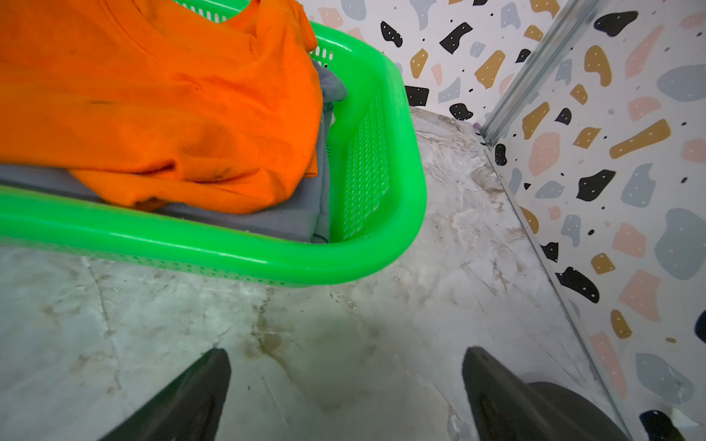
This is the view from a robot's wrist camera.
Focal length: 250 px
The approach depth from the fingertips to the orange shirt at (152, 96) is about 11.8 cm.
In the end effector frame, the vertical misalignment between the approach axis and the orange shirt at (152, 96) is 8.3 cm up.
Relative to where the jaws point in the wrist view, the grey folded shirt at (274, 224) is 2.4 cm up.
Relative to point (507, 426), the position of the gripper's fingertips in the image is higher.
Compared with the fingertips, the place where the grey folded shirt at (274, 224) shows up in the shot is higher.
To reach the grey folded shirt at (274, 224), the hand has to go left.
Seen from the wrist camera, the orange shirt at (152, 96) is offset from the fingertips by 13.2 cm to the left.
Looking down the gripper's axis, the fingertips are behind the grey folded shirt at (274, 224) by 5.9 cm.
